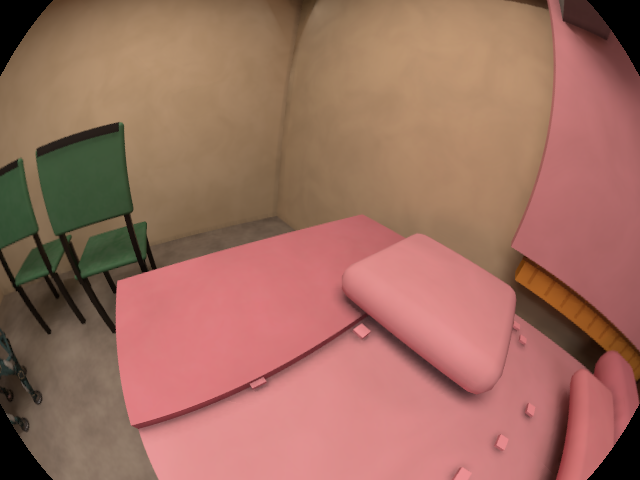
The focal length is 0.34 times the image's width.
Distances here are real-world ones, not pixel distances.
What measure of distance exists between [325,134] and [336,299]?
1.426 meters

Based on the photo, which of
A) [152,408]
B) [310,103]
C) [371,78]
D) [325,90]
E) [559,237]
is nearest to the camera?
[152,408]

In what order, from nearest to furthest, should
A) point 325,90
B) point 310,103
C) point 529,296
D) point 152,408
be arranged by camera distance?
1. point 152,408
2. point 529,296
3. point 325,90
4. point 310,103

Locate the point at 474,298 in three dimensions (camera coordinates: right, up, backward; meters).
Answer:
(0.457, -0.173, -0.511)

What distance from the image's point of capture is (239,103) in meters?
1.610

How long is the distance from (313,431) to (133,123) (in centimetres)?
211.3

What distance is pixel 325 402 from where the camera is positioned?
38.1 centimetres

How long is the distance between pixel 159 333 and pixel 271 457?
394 mm

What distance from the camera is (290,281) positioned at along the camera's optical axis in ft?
2.217

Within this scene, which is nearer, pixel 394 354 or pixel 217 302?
pixel 394 354

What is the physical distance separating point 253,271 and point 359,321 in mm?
374

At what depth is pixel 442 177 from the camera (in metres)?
1.024

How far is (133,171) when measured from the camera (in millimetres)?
1269

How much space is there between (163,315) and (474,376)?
0.790 meters

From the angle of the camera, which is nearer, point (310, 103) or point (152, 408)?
point (152, 408)

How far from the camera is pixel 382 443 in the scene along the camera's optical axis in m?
0.295

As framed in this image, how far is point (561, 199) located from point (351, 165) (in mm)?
1325

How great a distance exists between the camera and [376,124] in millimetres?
1245

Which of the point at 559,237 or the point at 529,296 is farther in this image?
the point at 529,296

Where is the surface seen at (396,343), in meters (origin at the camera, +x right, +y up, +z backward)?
(0.217, -0.294, -0.541)

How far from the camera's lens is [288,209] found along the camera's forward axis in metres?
2.304

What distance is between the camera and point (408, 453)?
0.267 metres

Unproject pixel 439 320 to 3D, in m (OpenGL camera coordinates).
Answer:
(0.284, -0.191, -0.436)
